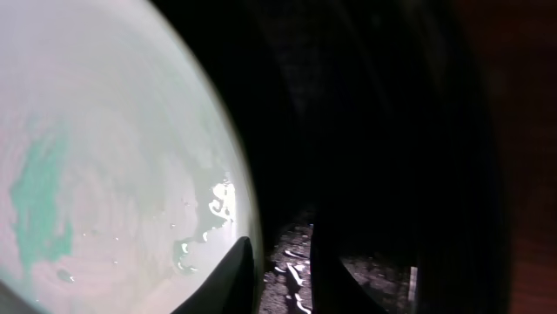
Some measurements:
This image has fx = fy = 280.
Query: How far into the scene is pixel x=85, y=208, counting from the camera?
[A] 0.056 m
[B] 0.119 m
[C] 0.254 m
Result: B
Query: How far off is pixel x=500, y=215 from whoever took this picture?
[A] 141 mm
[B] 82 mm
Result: B
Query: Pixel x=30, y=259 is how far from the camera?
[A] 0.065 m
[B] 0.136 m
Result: B
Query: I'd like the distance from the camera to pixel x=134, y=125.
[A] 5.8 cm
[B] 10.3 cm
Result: B
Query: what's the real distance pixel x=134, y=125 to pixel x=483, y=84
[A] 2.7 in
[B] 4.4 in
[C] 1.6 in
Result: B
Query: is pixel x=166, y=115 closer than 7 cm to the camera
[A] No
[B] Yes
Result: A
